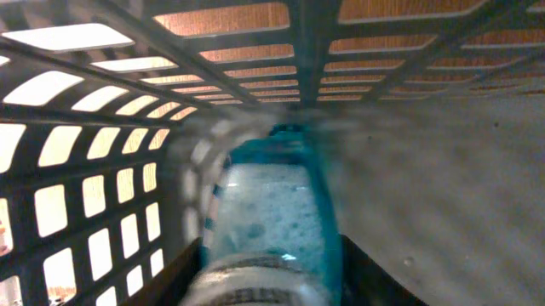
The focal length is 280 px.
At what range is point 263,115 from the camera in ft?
0.641

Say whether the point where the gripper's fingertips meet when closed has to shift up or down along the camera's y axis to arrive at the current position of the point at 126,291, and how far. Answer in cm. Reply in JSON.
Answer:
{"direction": "down", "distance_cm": 5.2}

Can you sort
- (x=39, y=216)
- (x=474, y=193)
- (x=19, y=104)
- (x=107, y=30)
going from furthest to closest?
(x=474, y=193) → (x=39, y=216) → (x=19, y=104) → (x=107, y=30)

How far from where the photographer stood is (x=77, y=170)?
5.33 inches

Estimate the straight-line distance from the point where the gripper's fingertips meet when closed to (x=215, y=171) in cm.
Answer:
12.5

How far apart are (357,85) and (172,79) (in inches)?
3.35

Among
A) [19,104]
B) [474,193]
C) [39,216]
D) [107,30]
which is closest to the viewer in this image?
[107,30]

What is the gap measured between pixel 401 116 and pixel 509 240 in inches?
4.65

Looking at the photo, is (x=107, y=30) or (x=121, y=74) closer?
(x=107, y=30)

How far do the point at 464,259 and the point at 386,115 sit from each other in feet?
0.397

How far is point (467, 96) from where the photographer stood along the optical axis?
170 mm

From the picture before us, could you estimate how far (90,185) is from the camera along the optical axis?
0.473 feet

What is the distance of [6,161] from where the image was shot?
103 millimetres

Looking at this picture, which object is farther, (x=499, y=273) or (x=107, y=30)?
(x=499, y=273)

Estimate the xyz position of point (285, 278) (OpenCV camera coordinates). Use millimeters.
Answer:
(3, 30, 67)

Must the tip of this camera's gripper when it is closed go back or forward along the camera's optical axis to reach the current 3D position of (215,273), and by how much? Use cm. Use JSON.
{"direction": "back", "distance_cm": 2.7}

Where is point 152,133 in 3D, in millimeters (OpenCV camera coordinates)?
(-78, -13, 177)

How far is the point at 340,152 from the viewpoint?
0.195 m

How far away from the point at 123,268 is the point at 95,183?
2.25 inches

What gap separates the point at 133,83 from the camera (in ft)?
0.377

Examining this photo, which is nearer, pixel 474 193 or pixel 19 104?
pixel 19 104

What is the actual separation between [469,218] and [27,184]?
25.4 cm

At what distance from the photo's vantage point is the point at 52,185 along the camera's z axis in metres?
0.124

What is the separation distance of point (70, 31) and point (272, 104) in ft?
0.440

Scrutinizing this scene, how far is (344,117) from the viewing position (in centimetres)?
18.7

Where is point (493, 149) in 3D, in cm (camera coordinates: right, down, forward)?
(14.7, -0.3, 18.3)

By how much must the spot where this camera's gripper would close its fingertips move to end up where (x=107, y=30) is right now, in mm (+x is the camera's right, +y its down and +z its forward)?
(-39, -63, -30)
